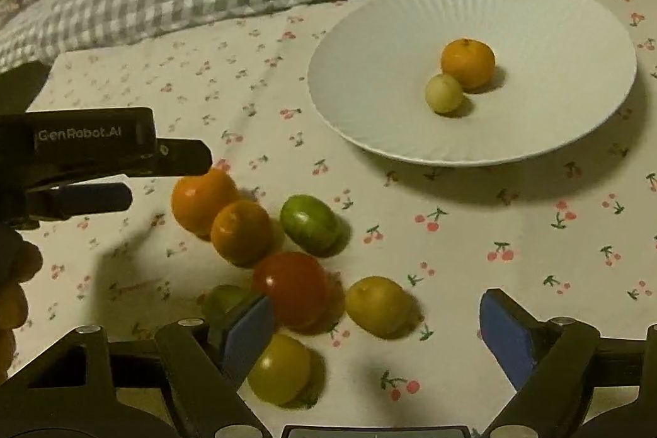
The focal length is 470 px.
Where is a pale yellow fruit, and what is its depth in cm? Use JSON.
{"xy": [378, 303], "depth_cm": 20.2}
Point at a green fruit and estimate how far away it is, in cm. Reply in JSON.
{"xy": [308, 221], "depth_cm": 24.4}
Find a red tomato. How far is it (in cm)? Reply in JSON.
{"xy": [290, 278], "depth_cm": 21.2}
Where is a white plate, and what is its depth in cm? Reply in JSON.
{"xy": [564, 53], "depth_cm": 29.5}
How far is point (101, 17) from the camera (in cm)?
51.4
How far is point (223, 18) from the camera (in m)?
0.472
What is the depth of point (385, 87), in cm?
31.5
